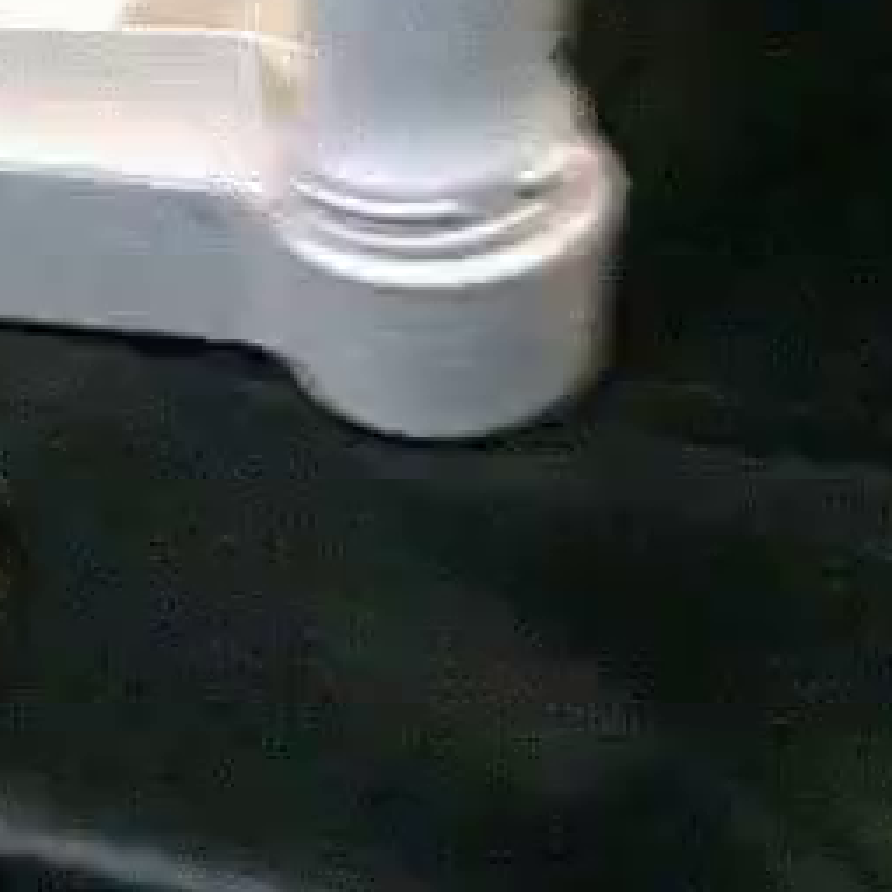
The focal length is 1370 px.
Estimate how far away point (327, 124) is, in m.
0.23
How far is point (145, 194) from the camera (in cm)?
24.6
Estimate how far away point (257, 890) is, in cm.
18.1
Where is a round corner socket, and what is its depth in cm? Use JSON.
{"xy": [439, 330], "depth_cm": 22.6}
